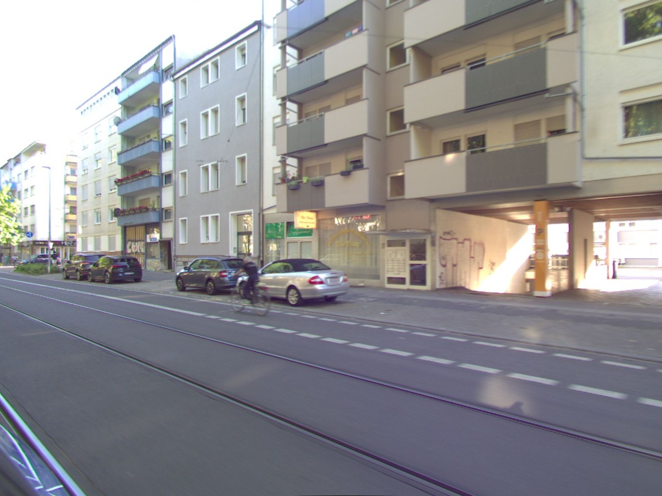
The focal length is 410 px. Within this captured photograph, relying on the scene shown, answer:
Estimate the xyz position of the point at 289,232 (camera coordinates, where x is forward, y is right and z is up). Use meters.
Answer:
(22.40, -2.19, 0.78)

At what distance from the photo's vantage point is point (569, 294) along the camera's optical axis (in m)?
13.6

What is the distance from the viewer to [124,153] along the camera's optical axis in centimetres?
3661

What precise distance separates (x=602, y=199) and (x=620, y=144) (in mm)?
2462

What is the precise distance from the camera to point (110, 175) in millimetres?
40444

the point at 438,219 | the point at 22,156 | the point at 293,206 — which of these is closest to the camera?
the point at 438,219

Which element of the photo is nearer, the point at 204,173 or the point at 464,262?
the point at 464,262

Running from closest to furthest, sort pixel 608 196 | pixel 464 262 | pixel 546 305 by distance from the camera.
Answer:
pixel 546 305 < pixel 608 196 < pixel 464 262

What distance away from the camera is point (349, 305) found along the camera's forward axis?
1229cm

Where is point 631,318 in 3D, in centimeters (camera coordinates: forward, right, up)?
(904, 679, -154)

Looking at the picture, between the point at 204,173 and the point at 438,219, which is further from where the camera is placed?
the point at 204,173

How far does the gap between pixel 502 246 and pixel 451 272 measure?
5.77 meters

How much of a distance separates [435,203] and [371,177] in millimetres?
2881

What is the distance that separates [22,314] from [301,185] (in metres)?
11.7

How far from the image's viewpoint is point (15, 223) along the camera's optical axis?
57.6 meters

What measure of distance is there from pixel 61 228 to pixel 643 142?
230 ft

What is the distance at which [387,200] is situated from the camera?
17816mm

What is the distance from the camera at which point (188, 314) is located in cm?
1061

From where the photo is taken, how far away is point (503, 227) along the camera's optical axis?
833 inches

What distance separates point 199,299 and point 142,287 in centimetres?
695

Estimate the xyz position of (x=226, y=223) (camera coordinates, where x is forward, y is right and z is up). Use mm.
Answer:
(26149, -6494, 1503)

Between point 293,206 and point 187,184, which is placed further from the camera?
point 187,184

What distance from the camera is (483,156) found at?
13.3 metres
